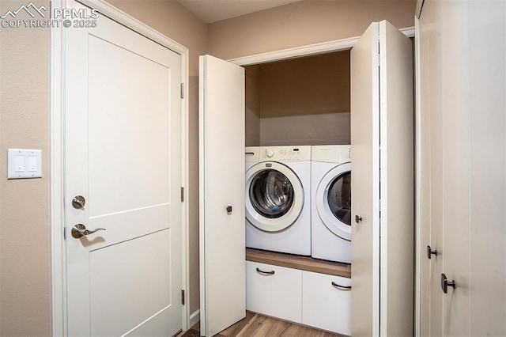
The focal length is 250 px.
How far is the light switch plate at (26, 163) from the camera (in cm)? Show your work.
Edge pixels: (7, 163), (41, 163)
True size ≈ 14.5 cm
Size in pixels = 41 − 7 = 34 px
Distance = focal length × true size ÷ size in pixels = 250 × 14.5 ÷ 34 = 106.6 cm
